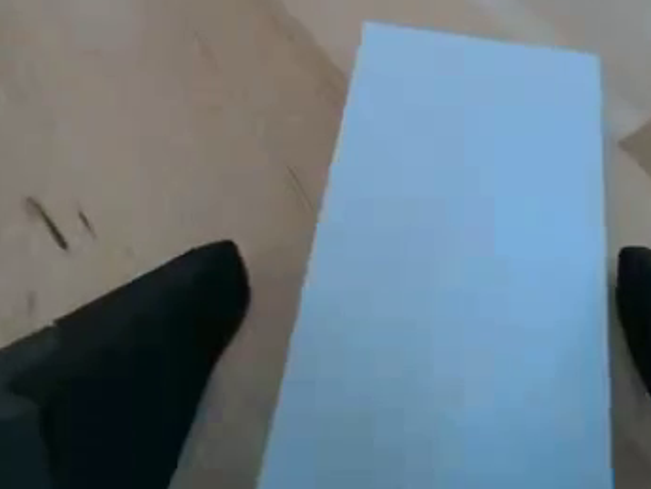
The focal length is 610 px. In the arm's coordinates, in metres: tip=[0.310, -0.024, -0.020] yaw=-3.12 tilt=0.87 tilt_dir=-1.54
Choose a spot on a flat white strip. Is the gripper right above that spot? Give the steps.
Flat white strip: at (468, 214)
Where the gripper would land: (431, 275)
Offset right in the picture ≈ 0.006 m
Offset up in the picture ≈ 0.007 m
Picture right, in the arm's axes = (cos(yaw), sin(yaw)) = (cos(-3.12), sin(-3.12)) = (-1.000, -0.022)
Picture up, in the arm's axes = (-sin(yaw), cos(yaw)) = (0.022, -1.000)
Move = offset right × picture right + offset up × picture up = 0.006 × (-1.000, -0.022) + 0.007 × (0.022, -1.000) = (-0.006, -0.007) m
Goal = tip + move = (0.310, -0.024) + (-0.006, -0.007) = (0.304, -0.031) m
Distance to move = √((-0.006)² + (-0.007)²) = 0.009 m
Lined up (within 0.02 m)? 0.009 < 0.02, so yes
